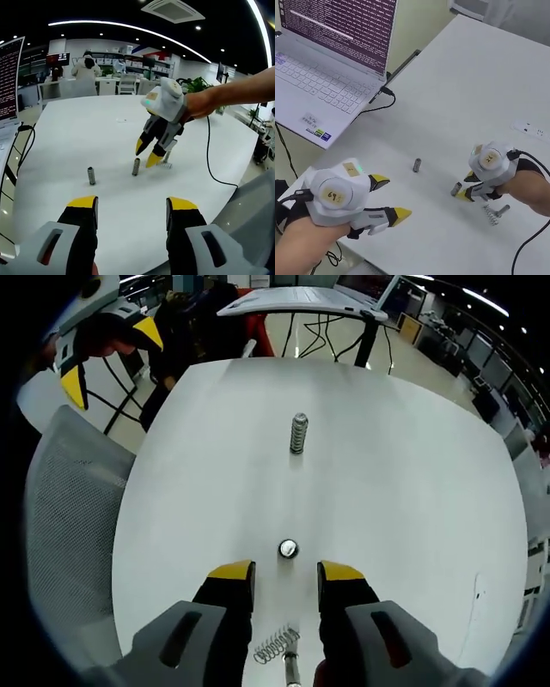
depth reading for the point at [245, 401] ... 254 millimetres
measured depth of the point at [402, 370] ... 1752 millimetres
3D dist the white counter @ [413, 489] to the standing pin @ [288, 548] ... 196 millimetres
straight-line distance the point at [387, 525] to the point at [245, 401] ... 259 millimetres
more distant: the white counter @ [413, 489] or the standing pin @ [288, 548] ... the white counter
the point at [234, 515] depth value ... 185 millimetres
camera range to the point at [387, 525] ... 182 millimetres
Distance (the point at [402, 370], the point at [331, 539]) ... 2818 millimetres
